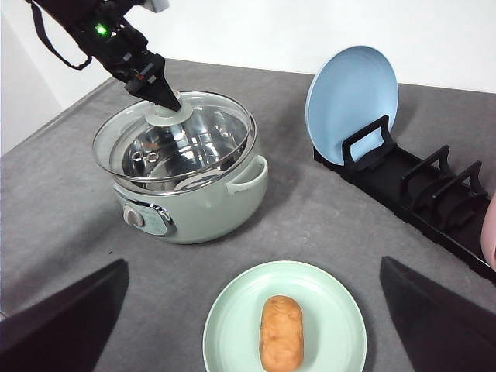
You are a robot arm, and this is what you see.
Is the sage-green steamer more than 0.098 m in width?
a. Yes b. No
a. Yes
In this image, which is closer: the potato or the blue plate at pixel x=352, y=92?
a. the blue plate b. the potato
b. the potato
